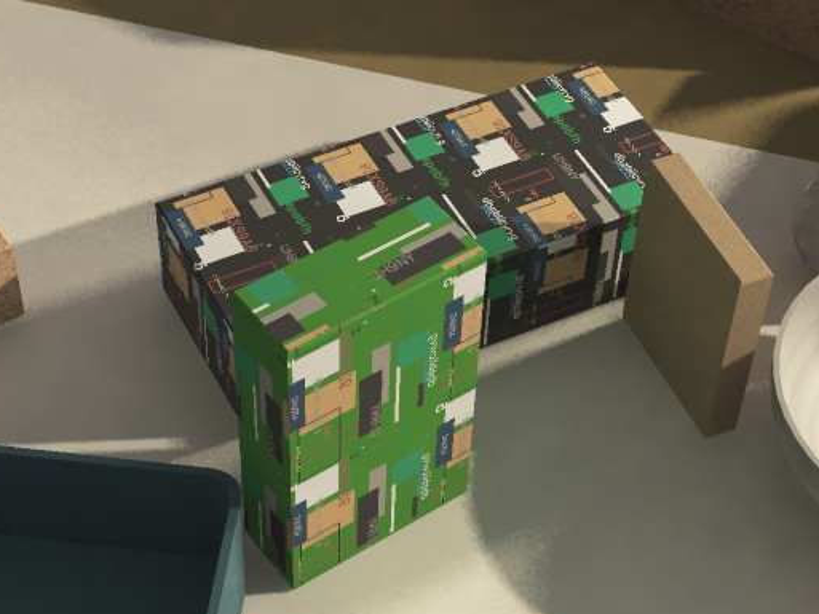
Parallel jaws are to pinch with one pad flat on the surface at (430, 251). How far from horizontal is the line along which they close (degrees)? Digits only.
90
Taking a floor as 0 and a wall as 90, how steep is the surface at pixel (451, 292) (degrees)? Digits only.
90
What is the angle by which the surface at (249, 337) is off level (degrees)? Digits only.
90
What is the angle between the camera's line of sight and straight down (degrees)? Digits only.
43
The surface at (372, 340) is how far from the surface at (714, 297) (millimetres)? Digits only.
132
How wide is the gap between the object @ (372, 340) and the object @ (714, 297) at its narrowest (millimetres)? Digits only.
85
